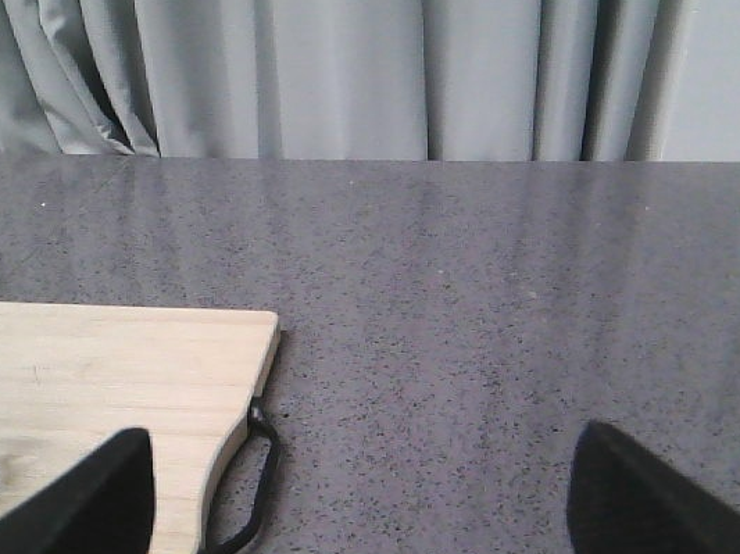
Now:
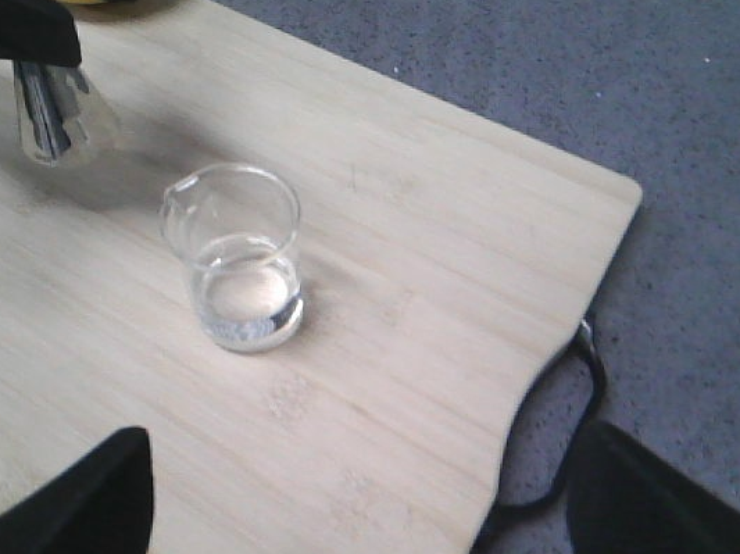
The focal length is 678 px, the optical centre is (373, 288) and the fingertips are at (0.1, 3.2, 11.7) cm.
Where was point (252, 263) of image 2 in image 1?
out of view
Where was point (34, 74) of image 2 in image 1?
out of view
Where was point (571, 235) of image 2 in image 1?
[228, 355]
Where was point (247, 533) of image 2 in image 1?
out of view
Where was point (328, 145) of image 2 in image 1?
[8, 360]
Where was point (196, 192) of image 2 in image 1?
out of view
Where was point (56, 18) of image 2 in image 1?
out of view
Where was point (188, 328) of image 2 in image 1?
out of view
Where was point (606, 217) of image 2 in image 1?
[253, 337]
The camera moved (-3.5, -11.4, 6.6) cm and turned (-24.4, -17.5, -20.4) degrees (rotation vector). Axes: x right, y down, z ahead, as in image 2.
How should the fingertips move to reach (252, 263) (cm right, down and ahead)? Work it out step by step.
Same point in image 1: out of view, so can't triangulate
Depth ≈ 28.1 cm
Right of the camera = (x − centre x) × depth / focal length = (252 − 373) × 28.1 / 678 = -5.0 cm
Down from the camera = (y − centre y) × depth / focal length = (263 − 288) × 28.1 / 678 = -1.0 cm
Offset = (right, down, depth) − fingertips = (-5.0, -1.0, 28.1) − (0.1, 3.2, 11.7) = (-5.1, -4.2, 16.4) cm
Would the fingertips close on that exact spot? no
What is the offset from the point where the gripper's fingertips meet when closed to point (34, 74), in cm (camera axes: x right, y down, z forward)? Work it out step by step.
Same point in image 1: out of view, so can't triangulate
Depth ≈ 25.8 cm
Right of the camera = (x − centre x) × depth / focal length = (34 − 373) × 25.8 / 678 = -12.9 cm
Down from the camera = (y − centre y) × depth / focal length = (74 − 288) × 25.8 / 678 = -8.1 cm
Offset = (right, down, depth) − fingertips = (-12.9, -8.1, 25.8) − (0.1, 3.2, 11.7) = (-13.0, -11.3, 14.1) cm
Would the fingertips close on that exact spot? no
